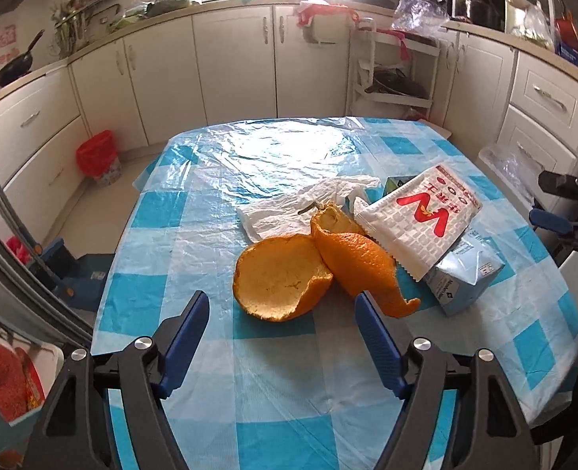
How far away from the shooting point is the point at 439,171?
21.0 centimetres

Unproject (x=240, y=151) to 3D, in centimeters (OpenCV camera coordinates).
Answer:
(-6.6, -11.4, 31.5)

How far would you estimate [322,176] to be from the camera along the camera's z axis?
0.276 metres

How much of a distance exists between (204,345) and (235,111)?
3.985 feet

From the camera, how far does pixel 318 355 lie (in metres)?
0.141

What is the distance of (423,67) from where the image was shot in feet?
2.815

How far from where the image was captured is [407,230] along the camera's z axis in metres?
0.163

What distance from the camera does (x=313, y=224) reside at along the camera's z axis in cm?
18.2

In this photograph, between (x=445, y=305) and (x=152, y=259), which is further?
(x=152, y=259)

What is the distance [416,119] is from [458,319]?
1091mm

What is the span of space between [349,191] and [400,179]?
4.9 cm

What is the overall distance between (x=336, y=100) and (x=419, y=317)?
1.231 meters

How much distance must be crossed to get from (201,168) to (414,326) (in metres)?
0.284

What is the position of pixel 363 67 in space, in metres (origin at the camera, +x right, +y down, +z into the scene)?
(0.341, -0.741, 0.858)

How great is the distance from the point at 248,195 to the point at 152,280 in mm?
130

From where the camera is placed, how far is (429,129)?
0.393m

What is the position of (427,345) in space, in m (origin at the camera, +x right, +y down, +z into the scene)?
(0.049, 0.039, 0.070)

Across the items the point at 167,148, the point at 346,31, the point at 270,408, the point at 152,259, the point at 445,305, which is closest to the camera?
the point at 270,408

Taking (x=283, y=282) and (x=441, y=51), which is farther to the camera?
(x=441, y=51)

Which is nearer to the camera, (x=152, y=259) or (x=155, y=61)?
(x=152, y=259)

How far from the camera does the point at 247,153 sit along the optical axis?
0.310 metres

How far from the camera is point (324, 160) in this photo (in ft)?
0.985

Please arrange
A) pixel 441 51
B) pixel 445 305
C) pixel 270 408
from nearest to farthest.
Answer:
pixel 270 408
pixel 445 305
pixel 441 51
